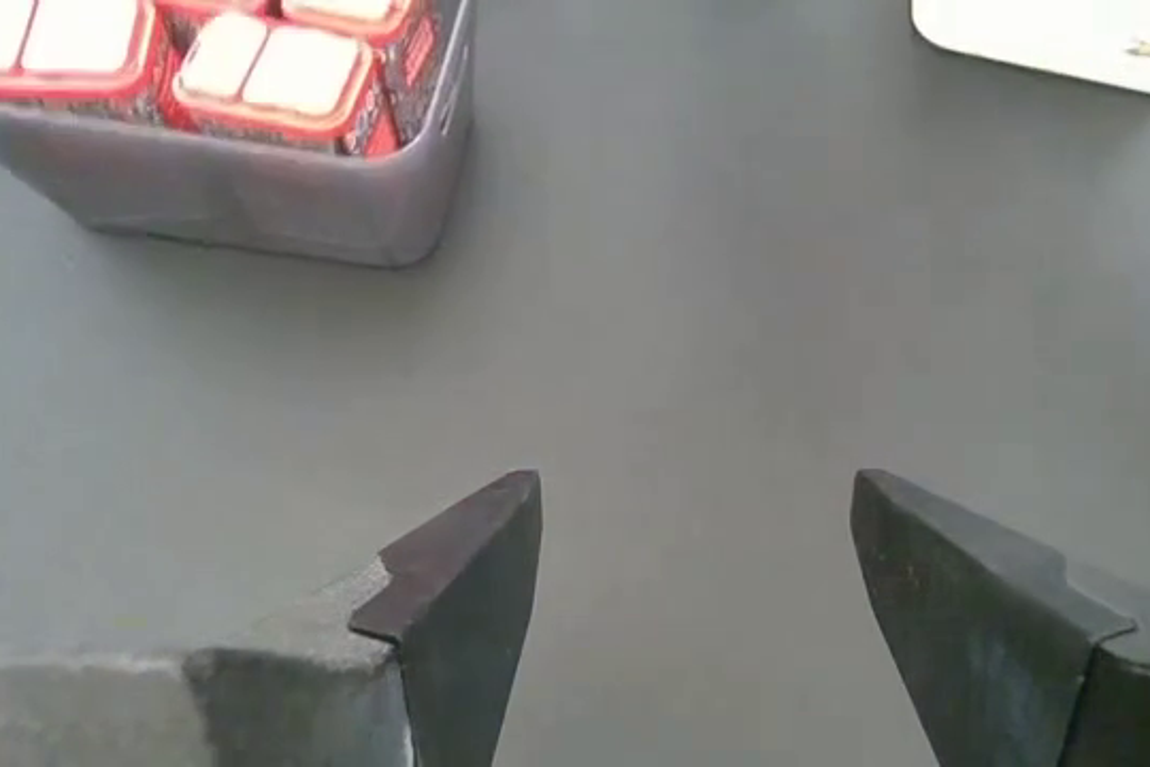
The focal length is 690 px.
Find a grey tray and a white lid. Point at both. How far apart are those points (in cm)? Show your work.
Grey tray: at (139, 180), depth ≈ 27.6 cm
White lid: at (309, 56), depth ≈ 26.2 cm
Offset in the image plane ≈ 8.7 cm
Depth offset = 27.6 − 26.2 = 1.4 cm
Straight-line distance = √(offset in the image plane² + depth offset²) = √(8.7² + 1.4²) = 8.8 cm
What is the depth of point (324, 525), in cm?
27.8
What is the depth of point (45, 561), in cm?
26.2
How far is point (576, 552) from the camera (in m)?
0.284
